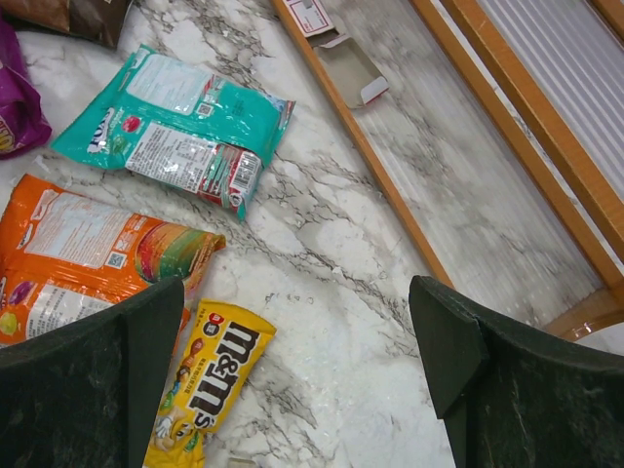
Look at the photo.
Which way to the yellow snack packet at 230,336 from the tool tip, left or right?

Left.

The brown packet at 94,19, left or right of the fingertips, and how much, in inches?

Left by 7 inches.

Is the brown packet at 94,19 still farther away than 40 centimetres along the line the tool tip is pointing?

No.

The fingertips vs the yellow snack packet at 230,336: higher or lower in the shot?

Higher.

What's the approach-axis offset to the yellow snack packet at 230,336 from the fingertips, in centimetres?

5 centimetres.

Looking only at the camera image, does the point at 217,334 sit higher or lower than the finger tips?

Lower.

